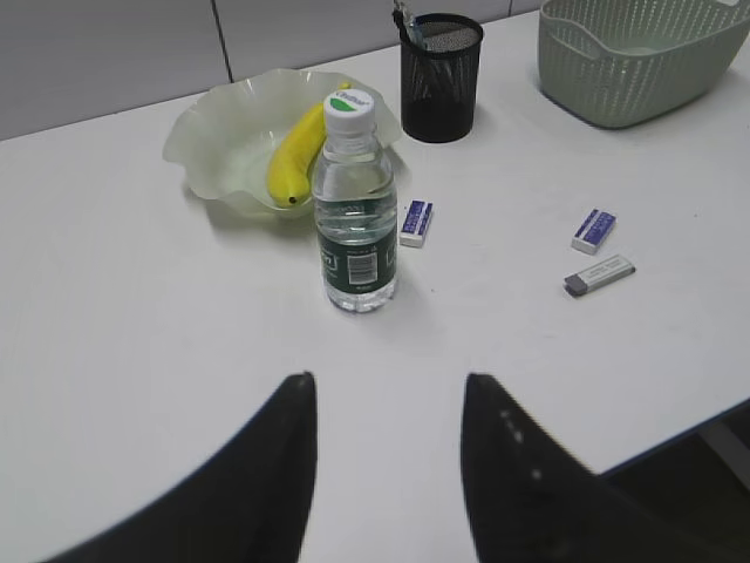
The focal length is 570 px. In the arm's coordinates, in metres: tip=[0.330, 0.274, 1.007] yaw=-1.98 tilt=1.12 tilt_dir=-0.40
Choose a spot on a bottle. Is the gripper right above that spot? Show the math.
Bottle: at (353, 176)
Going straight down, the gripper lands: below the picture
Gap right in the picture ≈ -0.019 m
Gap up in the picture ≈ 0.221 m
Picture right, in the arm's axes = (cos(yaw), sin(yaw)) = (cos(-1.98), sin(-1.98)) = (-0.398, -0.917)
Picture up, in the arm's axes = (-sin(yaw), cos(yaw)) = (0.917, -0.398)
Move = gap right * picture right + gap up * picture up = -0.019 * (-0.398, -0.917) + 0.221 * (0.917, -0.398) = (0.210, -0.071) m
Target = tip + move = (0.330, 0.274) + (0.210, -0.071) = (0.540, 0.203) m
Length of the move = sqrt(0.210^2 + (-0.071)^2) = 0.222 m
Lined up (within 0.02 m)? 0.222 >= 0.02, so no
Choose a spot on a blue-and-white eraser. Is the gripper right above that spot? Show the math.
Blue-and-white eraser: at (598, 225)
Going straight down, the gripper lands: below the picture
Gap right in the picture ≈ 0.180 m
Gap up in the picture ≈ 0.295 m
Picture right, in the arm's axes = (cos(yaw), sin(yaw)) = (cos(-1.98), sin(-1.98)) = (-0.398, -0.917)
Picture up, in the arm's axes = (-sin(yaw), cos(yaw)) = (0.917, -0.398)
Move = gap right * picture right + gap up * picture up = 0.180 * (-0.398, -0.917) + 0.295 * (0.917, -0.398) = (0.199, -0.282) m
Target = tip + move = (0.330, 0.274) + (0.199, -0.282) = (0.529, -0.008) m
Length of the move = sqrt(0.199^2 + (-0.282)^2) = 0.345 m
Lined up (within 0.02 m)? 0.345 >= 0.02, so no
